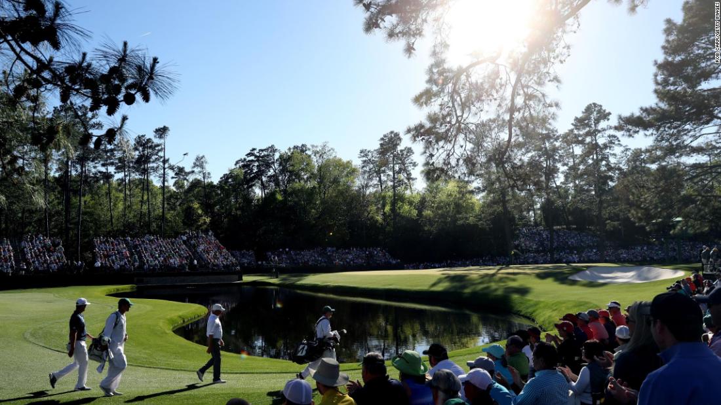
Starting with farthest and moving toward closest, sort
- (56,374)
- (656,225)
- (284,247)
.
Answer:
(284,247), (656,225), (56,374)

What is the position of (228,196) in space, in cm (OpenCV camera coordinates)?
(-2021, -90, 7512)

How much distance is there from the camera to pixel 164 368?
44.4ft

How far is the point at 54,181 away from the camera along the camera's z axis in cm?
1798

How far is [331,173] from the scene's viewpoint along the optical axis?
7381 centimetres

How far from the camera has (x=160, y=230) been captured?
65.7 metres

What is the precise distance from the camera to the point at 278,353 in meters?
18.4

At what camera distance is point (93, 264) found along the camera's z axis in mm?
43344

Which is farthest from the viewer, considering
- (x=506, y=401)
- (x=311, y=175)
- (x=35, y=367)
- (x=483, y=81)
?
(x=311, y=175)

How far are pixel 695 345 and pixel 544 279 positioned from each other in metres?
32.9

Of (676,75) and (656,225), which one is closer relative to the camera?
(676,75)

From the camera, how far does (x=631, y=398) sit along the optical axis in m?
3.44

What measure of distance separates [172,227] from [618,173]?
54359mm

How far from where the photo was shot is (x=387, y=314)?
26984 millimetres

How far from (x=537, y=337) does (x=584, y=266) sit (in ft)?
106

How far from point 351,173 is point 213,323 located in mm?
65787

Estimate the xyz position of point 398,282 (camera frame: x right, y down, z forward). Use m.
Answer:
(2.91, 6.07, 37.25)

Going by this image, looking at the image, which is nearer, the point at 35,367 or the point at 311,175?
the point at 35,367

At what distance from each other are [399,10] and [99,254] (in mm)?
44355

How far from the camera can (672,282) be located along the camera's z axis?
79.2 feet

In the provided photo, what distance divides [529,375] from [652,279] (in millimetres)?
27688

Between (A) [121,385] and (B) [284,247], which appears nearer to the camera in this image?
(A) [121,385]

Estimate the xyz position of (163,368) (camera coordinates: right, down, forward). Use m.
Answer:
(-5.40, 4.56, 13.46)
